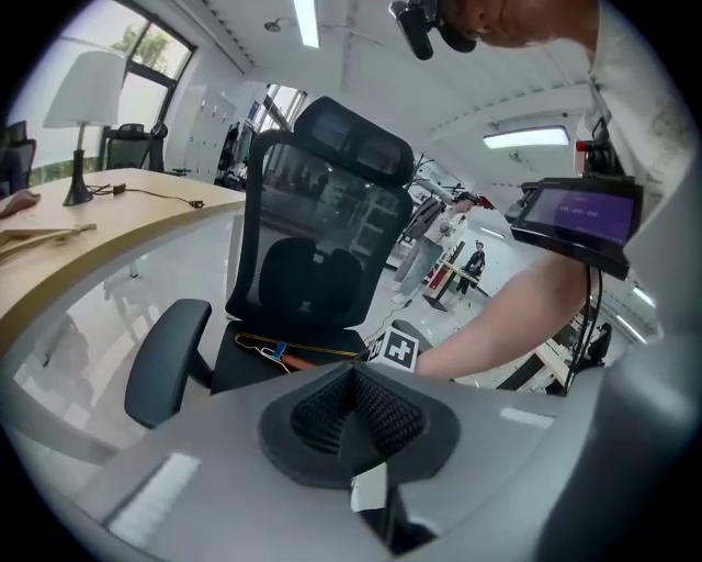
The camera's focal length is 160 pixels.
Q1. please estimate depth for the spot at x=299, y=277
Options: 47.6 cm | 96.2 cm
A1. 47.6 cm

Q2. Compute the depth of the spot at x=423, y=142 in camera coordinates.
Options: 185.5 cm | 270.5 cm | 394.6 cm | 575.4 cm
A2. 270.5 cm

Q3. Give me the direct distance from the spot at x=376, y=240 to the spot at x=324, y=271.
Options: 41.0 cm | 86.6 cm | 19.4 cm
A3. 19.4 cm

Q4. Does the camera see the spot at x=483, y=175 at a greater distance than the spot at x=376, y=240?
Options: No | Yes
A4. Yes

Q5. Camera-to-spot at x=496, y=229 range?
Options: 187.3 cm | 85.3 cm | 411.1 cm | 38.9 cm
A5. 411.1 cm

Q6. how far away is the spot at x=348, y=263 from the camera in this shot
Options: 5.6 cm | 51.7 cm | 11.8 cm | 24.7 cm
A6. 51.7 cm

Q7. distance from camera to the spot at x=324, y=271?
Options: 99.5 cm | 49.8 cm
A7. 49.8 cm

